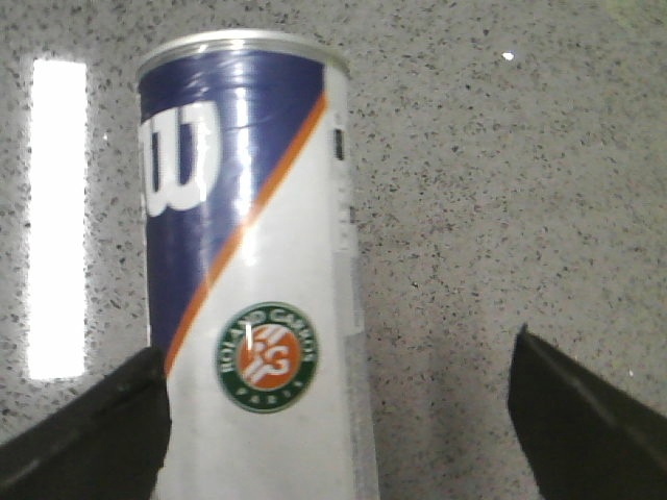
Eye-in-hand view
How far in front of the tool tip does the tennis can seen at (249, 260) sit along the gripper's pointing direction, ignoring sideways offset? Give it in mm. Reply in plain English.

Only counting the approach direction, the tennis can seen at (249, 260) is forward of the fingertip plane by 11 mm.

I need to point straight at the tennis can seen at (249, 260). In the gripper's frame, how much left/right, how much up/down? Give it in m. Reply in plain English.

In the gripper's own frame, pointing the fingers straight at the tennis can seen at (249, 260) calls for a shift of 0.022 m to the left and 0.024 m up.

